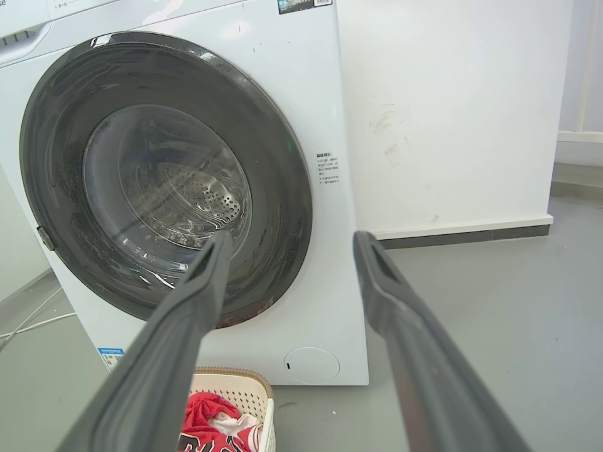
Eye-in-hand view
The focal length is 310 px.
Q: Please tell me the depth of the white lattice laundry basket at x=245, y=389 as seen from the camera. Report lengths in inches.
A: 23.0 in, roughly.
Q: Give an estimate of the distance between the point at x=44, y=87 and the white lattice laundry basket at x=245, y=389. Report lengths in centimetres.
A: I'd say 59.7 cm.
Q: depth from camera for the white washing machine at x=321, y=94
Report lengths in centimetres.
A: It's roughly 41.3 cm from the lens.
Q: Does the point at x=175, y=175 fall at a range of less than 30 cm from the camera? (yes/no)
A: No
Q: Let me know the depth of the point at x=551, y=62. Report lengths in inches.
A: Somewhere near 34.7 in.
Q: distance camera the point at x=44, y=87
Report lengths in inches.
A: The depth is 16.3 in.
